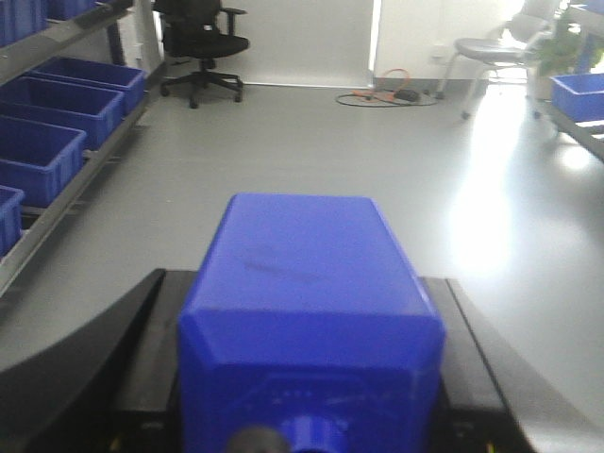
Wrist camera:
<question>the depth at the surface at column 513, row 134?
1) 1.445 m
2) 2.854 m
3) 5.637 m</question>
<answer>2)</answer>
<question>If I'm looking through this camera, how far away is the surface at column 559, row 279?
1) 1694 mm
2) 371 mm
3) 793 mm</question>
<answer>1)</answer>
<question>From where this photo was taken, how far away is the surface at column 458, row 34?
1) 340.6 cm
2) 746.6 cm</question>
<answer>1)</answer>
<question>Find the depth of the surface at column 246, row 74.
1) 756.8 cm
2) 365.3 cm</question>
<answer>2)</answer>
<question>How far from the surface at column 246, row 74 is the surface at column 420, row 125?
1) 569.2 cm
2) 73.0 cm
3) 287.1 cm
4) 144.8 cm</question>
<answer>4)</answer>
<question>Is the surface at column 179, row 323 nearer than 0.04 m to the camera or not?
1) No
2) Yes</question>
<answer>1)</answer>
